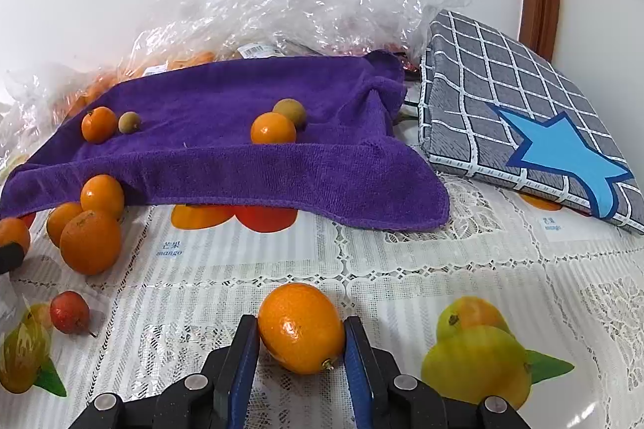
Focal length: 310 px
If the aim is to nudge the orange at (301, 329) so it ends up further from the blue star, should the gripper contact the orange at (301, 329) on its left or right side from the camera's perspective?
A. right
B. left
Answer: A
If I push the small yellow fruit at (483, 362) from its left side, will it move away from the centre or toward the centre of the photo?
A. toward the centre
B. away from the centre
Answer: B
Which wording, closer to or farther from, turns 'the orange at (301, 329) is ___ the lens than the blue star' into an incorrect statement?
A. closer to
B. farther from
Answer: B
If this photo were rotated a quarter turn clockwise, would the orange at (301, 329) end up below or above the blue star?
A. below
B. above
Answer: B
